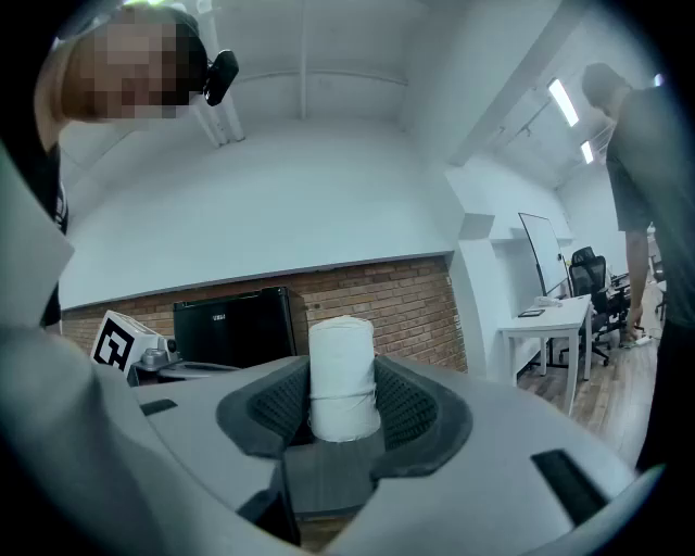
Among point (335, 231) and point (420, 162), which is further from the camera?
point (420, 162)

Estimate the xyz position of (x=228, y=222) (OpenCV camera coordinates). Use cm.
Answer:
(-78.2, -35.5, 94.4)

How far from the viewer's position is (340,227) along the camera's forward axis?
1.037m

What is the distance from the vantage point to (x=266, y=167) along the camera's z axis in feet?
3.579

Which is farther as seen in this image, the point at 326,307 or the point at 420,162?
the point at 420,162

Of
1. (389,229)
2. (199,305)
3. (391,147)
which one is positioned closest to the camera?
(199,305)

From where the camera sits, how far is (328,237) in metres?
1.008

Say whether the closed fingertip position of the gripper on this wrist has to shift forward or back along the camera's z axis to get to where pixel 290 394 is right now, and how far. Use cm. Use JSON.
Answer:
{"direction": "back", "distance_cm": 3.2}

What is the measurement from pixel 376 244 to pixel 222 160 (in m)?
1.521

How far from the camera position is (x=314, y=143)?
122.2 centimetres

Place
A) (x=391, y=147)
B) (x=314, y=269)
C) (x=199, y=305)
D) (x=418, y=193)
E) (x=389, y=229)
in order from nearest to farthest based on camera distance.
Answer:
1. (x=199, y=305)
2. (x=314, y=269)
3. (x=389, y=229)
4. (x=418, y=193)
5. (x=391, y=147)

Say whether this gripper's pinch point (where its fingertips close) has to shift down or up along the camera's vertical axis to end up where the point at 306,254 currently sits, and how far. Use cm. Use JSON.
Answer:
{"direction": "up", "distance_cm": 17.3}

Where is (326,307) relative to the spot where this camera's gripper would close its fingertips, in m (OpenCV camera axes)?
(-0.111, 0.160, 0.928)

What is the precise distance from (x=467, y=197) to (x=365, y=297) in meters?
1.088

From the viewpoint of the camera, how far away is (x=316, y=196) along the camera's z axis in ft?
3.528

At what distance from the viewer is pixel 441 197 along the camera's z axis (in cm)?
113.3

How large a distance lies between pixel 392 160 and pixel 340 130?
61.3cm

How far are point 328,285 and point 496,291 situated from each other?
4.286 ft

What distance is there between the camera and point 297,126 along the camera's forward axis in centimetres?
127.2

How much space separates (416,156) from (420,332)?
5.369 feet

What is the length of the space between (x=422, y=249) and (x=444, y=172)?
675mm

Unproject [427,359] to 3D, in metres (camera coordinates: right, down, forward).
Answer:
(0.590, 0.610, 1.024)

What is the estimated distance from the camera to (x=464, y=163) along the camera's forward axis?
1.099 m

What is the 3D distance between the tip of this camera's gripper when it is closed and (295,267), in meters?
0.878

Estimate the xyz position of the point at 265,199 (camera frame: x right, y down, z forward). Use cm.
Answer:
(-55.0, -52.5, 101.9)

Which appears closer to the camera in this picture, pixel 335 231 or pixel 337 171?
pixel 335 231

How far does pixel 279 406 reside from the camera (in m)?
0.065
